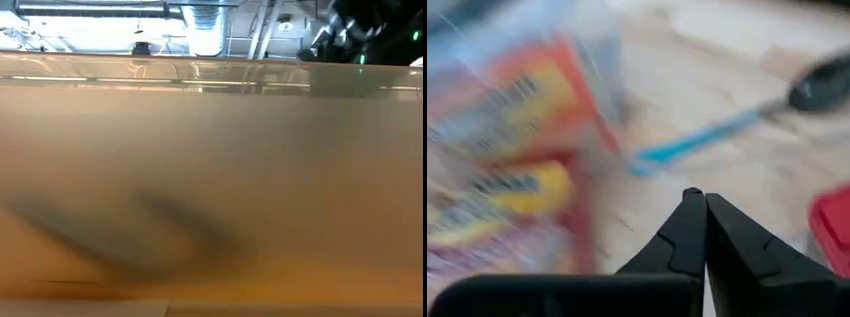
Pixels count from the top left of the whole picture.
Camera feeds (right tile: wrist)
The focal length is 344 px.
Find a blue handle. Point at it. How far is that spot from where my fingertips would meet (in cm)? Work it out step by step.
Where the fingertips would meet: pixel (707, 207), depth: about 10.9 cm
Blue handle: pixel (757, 110), depth: about 28.4 cm
Ahead = object depth - fingertip depth = 28.4 - 10.9 = 17.5 cm
Right of the fingertips: about 5.9 cm
Down from the fingertips: about -5.0 cm
Total distance = sqrt(ahead^2 + right^2 + down^2) = sqrt(17.5^2 + 5.9^2 + (-5.0)^2) = 19.1 cm
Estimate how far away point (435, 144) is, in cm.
23.4
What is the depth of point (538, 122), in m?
0.239
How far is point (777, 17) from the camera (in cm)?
34.5
